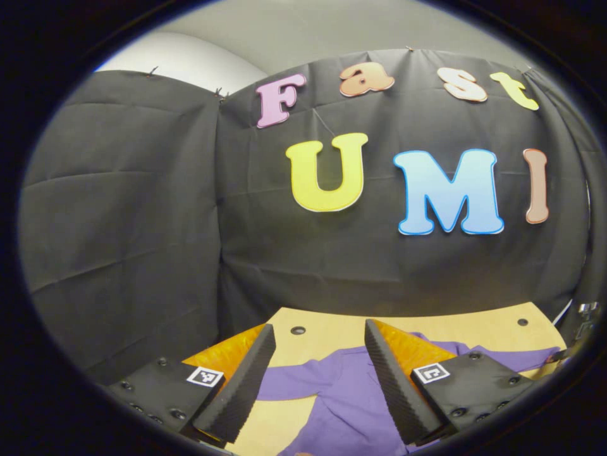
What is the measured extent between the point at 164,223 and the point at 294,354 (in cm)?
93.9

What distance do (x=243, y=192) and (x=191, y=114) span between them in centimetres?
79.8

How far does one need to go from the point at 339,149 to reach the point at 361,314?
800 millimetres

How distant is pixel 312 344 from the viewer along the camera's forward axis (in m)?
0.63

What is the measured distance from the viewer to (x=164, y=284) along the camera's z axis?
0.83m

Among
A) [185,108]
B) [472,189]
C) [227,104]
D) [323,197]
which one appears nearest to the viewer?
[472,189]

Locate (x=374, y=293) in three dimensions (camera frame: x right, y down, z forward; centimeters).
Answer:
(28.0, 29.8, 73.6)

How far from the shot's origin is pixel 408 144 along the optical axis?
593mm

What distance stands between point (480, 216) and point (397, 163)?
0.37 m

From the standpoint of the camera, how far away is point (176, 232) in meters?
0.97

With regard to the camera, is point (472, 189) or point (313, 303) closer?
point (472, 189)

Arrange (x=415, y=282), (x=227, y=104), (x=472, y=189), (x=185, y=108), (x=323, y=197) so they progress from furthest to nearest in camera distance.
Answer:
(x=227, y=104) > (x=185, y=108) > (x=323, y=197) > (x=415, y=282) > (x=472, y=189)

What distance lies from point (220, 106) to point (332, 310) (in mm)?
1694

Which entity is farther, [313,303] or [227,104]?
[227,104]

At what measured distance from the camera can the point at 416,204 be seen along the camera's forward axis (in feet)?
1.99

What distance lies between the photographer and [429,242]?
61.3cm

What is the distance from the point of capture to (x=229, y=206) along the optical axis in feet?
3.75

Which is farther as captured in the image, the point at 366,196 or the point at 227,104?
the point at 227,104

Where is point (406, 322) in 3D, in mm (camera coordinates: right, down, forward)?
(413, 436, 658)

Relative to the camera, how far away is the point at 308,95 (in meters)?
0.83

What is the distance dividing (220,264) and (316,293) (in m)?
0.69

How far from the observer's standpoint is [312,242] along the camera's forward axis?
856mm

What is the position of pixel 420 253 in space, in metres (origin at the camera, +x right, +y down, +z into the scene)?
(0.418, 0.103, 0.632)
